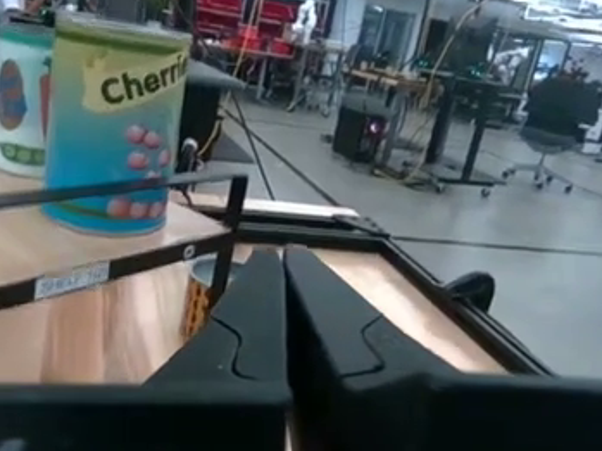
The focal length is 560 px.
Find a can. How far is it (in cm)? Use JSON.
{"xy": [25, 38], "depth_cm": 32.3}
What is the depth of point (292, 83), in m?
5.448
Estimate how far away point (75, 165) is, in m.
0.271
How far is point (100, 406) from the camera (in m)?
0.034
